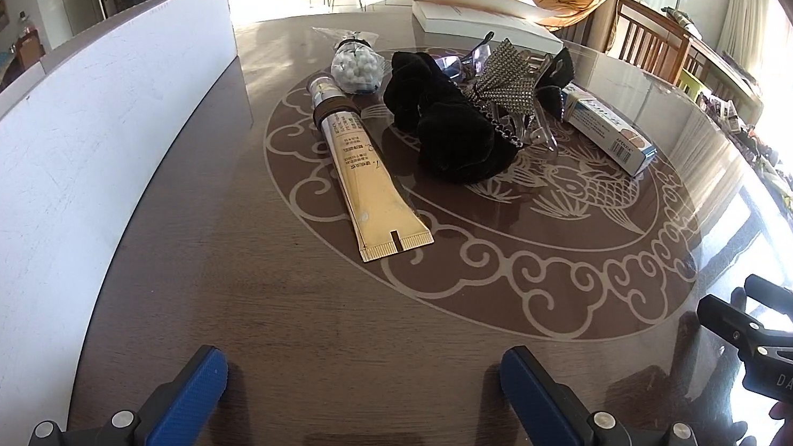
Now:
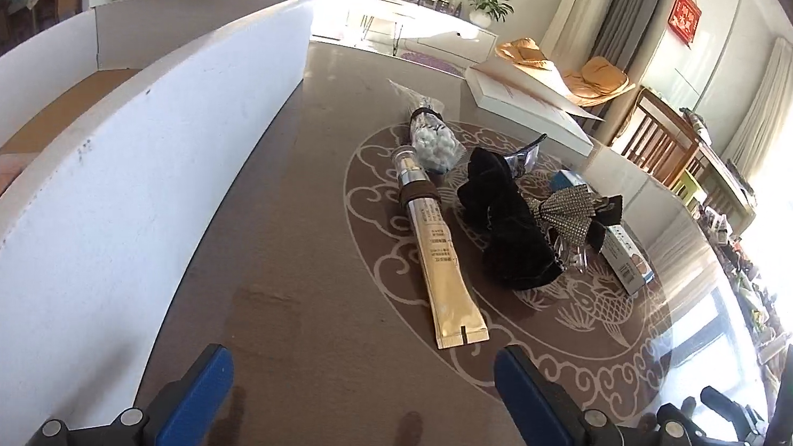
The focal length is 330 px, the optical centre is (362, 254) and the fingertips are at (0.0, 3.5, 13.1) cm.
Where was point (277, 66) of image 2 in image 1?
[189, 47]
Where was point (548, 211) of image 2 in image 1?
[484, 88]
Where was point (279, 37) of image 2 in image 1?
[183, 20]
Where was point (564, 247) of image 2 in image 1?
[516, 123]
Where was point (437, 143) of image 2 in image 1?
[356, 63]
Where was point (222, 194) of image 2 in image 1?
[149, 173]
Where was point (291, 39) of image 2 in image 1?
[202, 20]
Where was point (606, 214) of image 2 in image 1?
[559, 77]
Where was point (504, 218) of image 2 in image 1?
[429, 107]
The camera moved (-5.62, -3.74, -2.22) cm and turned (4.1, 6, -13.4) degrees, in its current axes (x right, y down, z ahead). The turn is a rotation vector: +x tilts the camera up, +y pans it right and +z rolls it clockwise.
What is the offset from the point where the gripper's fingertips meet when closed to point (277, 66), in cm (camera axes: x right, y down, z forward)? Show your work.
Same point in image 1: (189, 47)
Lens distortion: too large to triangulate
Estimated depth ≈ 22.3 cm
Right of the camera ≈ -6.7 cm
Down from the camera ≈ -14.8 cm
From the fingertips = (right, down, depth) − fingertips = (-6.7, -14.8, 22.3) − (0.0, 3.5, 13.1) = (-6.7, -18.3, 9.2) cm
Between the fingers? no
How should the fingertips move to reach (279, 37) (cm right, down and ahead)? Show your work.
Same point in image 1: (183, 20)
Lens distortion: too large to triangulate
Estimated depth ≈ 20.2 cm
Right of the camera ≈ -6.1 cm
Down from the camera ≈ -16.2 cm
From the fingertips = (right, down, depth) − fingertips = (-6.1, -16.2, 20.2) − (0.0, 3.5, 13.1) = (-6.1, -19.7, 7.1) cm
Between the fingers? no
